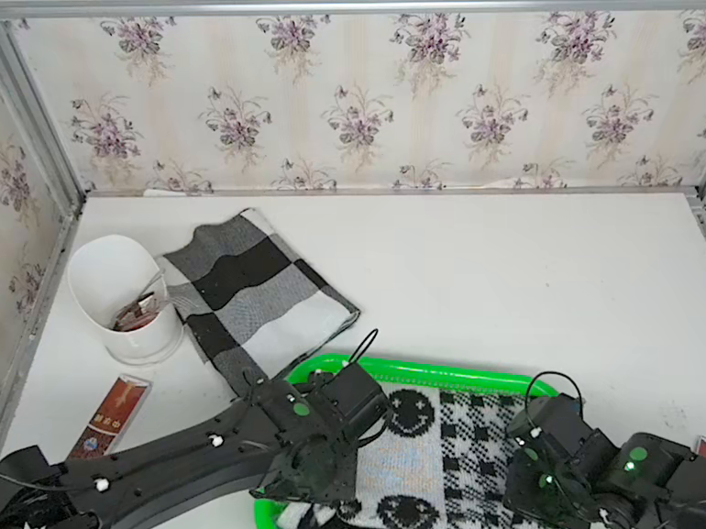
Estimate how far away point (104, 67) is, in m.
1.068
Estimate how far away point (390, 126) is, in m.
1.176
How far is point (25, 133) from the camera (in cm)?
111.7
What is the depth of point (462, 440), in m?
0.839
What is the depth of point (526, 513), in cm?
75.2
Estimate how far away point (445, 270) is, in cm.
112.3
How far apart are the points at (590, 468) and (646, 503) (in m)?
0.078
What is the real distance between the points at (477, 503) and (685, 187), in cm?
79.5
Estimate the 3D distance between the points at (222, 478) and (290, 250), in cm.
63.1
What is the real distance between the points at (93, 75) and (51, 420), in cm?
53.9
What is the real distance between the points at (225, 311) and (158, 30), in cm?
44.4
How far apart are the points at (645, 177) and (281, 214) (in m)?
0.689
